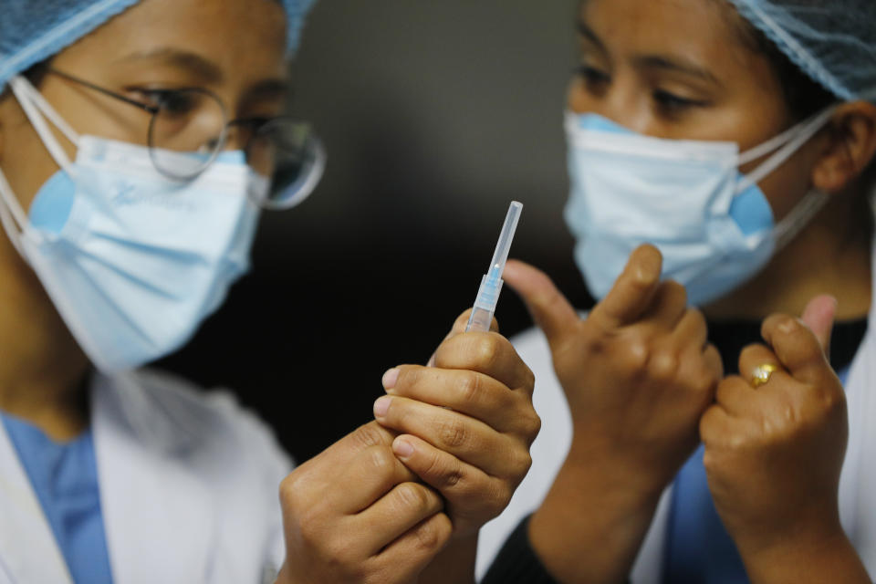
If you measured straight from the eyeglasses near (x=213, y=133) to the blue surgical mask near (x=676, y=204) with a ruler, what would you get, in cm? 24.2 centimetres
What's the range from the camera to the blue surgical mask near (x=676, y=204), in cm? 68.2 centimetres
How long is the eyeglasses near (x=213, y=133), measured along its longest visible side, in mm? 151 millimetres
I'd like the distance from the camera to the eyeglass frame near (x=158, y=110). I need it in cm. 65.2 centimetres
